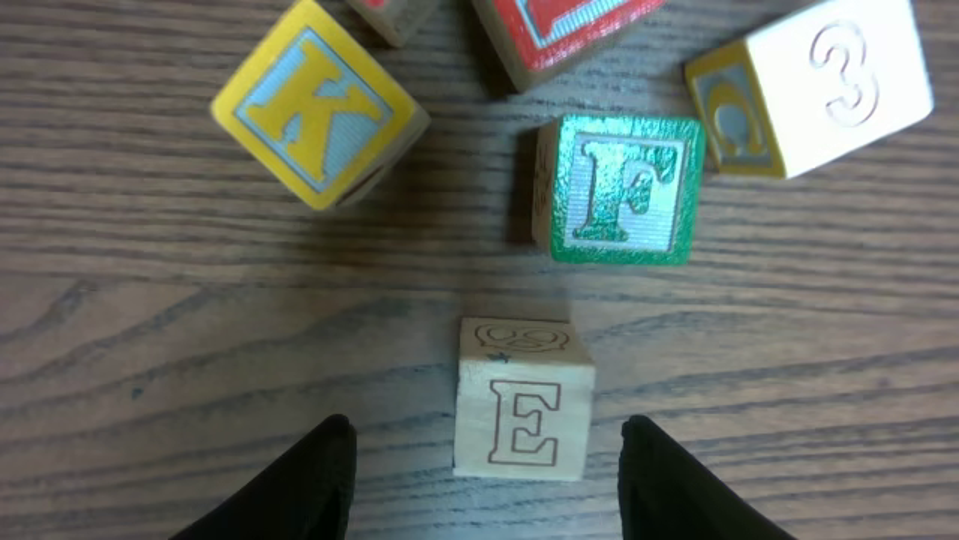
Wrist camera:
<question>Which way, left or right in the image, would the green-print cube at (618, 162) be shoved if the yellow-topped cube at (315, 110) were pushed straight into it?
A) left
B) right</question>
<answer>B</answer>
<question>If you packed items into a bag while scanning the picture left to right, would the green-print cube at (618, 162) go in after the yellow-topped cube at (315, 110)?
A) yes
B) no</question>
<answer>A</answer>
